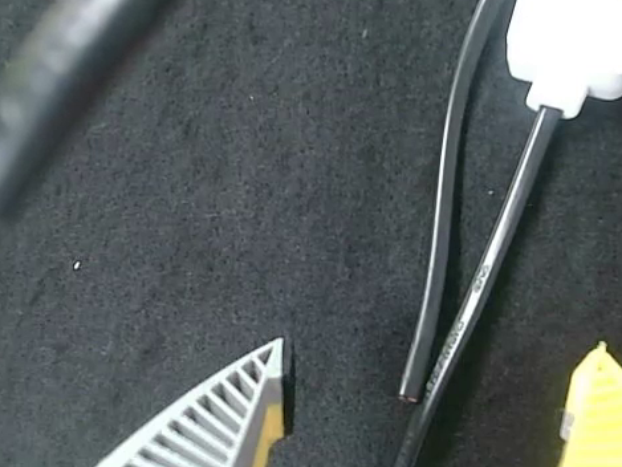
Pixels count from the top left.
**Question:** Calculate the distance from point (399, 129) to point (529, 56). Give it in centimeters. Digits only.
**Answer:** 3.4

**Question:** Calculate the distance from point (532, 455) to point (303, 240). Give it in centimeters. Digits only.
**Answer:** 7.3

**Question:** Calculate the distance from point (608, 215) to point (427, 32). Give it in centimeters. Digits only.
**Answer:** 6.3

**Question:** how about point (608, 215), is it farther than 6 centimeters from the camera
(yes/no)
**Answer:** yes

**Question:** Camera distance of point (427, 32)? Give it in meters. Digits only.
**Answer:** 0.154

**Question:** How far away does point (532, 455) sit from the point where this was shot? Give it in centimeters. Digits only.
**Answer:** 12.5

